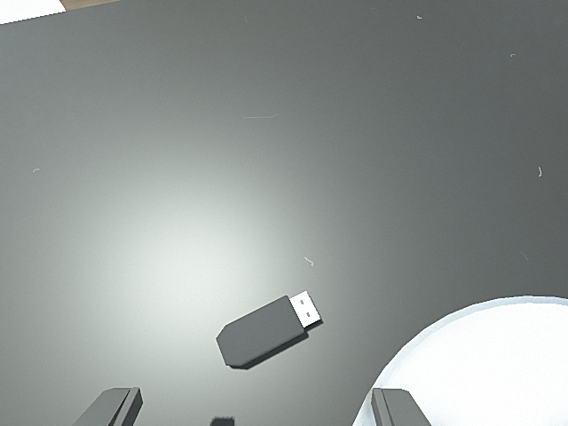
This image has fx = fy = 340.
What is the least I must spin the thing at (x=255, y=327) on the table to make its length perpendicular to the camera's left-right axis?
About 67 degrees

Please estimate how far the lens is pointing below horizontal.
About 66 degrees

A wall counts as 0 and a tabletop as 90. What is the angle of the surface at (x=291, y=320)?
About 90 degrees

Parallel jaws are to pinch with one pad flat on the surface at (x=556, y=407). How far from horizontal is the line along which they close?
About 44 degrees

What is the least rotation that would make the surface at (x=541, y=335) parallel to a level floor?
About 56 degrees

